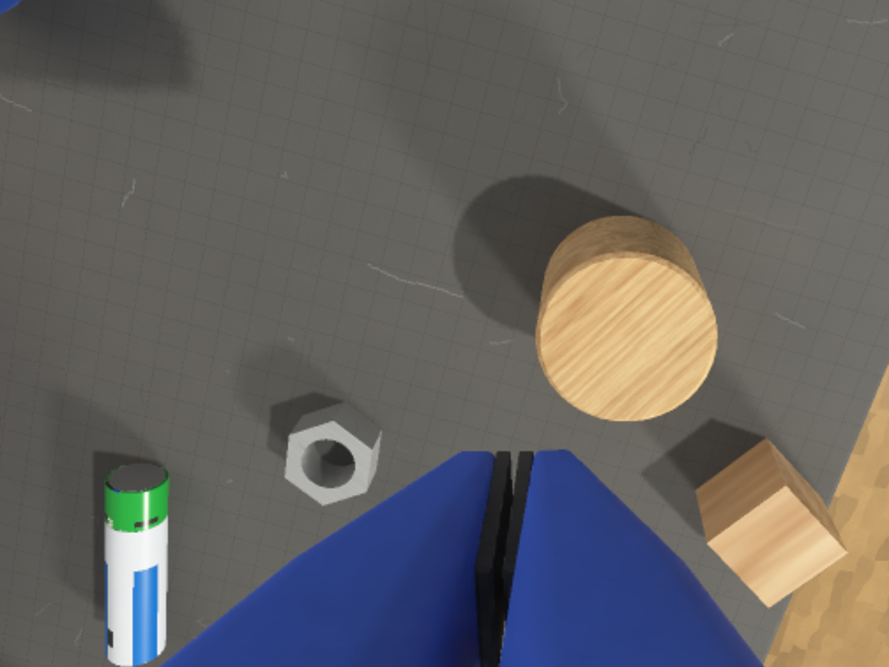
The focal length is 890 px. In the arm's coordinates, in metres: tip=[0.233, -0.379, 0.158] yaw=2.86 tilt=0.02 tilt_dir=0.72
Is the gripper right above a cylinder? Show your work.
Cylinder: pixel (624, 321)
Where the gripper would land: (556, 226)
Gap right in the picture ≈ 0.019 m
Gap up in the picture ≈ -0.015 m
Picture right, in the arm's axes = (cos(yaw), sin(yaw)) = (cos(2.86), sin(2.86)) = (-0.961, 0.278)
Picture up, in the arm's axes = (-sin(yaw), cos(yaw)) = (-0.278, -0.961)
Move = gap right × picture right + gap up × picture up = 0.019 × (-0.961, 0.278) + (-0.015) × (-0.278, -0.961) = (-0.014, 0.020) m
Goal = tip + move = (0.233, -0.379) + (-0.014, 0.020) = (0.219, -0.359) m
Distance to move = √((-0.014)² + 0.020²) = 0.024 m
Lined up (within 0.02 m)? 0.024 ≥ 0.02, so no
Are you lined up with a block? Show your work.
Block: pixel (767, 522)
Where the gripper would land: (556, 226)
Gap right in the picture ≈ 0.060 m
Gap up in the picture ≈ -0.082 m
Picture right, in the arm's axes = (cos(yaw), sin(yaw)) = (cos(2.86), sin(2.86)) = (-0.961, 0.278)
Picture up, in the arm's axes = (-sin(yaw), cos(yaw)) = (-0.278, -0.961)
Move = gap right × picture right + gap up × picture up = 0.060 × (-0.961, 0.278) + (-0.082) × (-0.278, -0.961) = (-0.035, 0.095) m
Goal = tip + move = (0.233, -0.379) + (-0.035, 0.095) = (0.198, -0.284) m
Distance to move = √((-0.035)² + 0.095²) = 0.101 m
Lined up (within 0.02 m)? 0.101 ≥ 0.02, so no
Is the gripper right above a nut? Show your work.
Nut: pixel (324, 473)
Where the gripper would land: (556, 226)
Gap right in the picture ≈ -0.075 m
Gap up in the picture ≈ -0.078 m
Picture right, in the arm's axes = (cos(yaw), sin(yaw)) = (cos(2.86), sin(2.86)) = (-0.961, 0.278)
Picture up, in the arm's axes = (-sin(yaw), cos(yaw)) = (-0.278, -0.961)
Move = gap right × picture right + gap up × picture up = -0.075 × (-0.961, 0.278) + (-0.078) × (-0.278, -0.961) = (0.094, 0.054) m
Goal = tip + move = (0.233, -0.379) + (0.094, 0.054) = (0.327, -0.325) m
Distance to move = √(0.094² + 0.054²) = 0.108 m
Lined up (within 0.02 m)? 0.108 ≥ 0.02, so no
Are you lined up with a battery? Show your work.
Battery: pixel (136, 563)
Where the gripper would land: (556, 226)
Gap right in the picture ≈ -0.135 m
Gap up in the picture ≈ -0.103 m
Picture right, in the arm's axes = (cos(yaw), sin(yaw)) = (cos(2.86), sin(2.86)) = (-0.961, 0.278)
Picture up, in the arm's axes = (-sin(yaw), cos(yaw)) = (-0.278, -0.961)
Move = gap right × picture right + gap up × picture up = -0.135 × (-0.961, 0.278) + (-0.103) × (-0.278, -0.961) = (0.158, 0.061) m
Goal = tip + move = (0.233, -0.379) + (0.158, 0.061) = (0.391, -0.318) m
Distance to move = √(0.158² + 0.061²) = 0.169 m
Lined up (within 0.02 m)? 0.169 ≥ 0.02, so no
